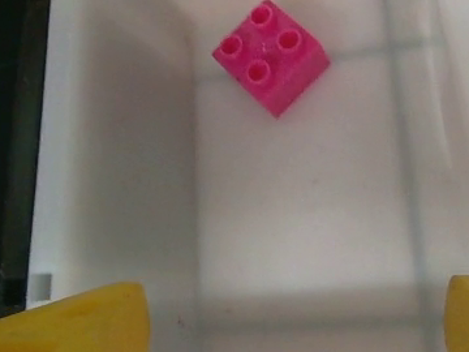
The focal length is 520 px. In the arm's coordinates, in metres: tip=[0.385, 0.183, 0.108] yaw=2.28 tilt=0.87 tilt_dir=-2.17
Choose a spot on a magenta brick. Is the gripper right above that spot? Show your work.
Magenta brick: at (270, 54)
Going straight down, the gripper lands at: (374, 308)
Error right in the image ≈ -0.028 m
Error up in the image ≈ 0.090 m
Image right, in the arm's axes = (cos(yaw), sin(yaw)) = (cos(2.28), sin(2.28)) = (-0.651, 0.759)
Image up, in the arm's axes = (-sin(yaw), cos(yaw)) = (-0.759, -0.651)
Move = error right × image right + error up × image up = -0.028 × (-0.651, 0.759) + 0.090 × (-0.759, -0.651) = (-0.050, -0.080) m
Goal = tip + move = (0.385, 0.183) + (-0.050, -0.080) = (0.335, 0.103) m
Length of the move = √((-0.050)² + (-0.080)²) = 0.094 m
Lined up (within 0.02 m)? 0.094 ≥ 0.02, so no
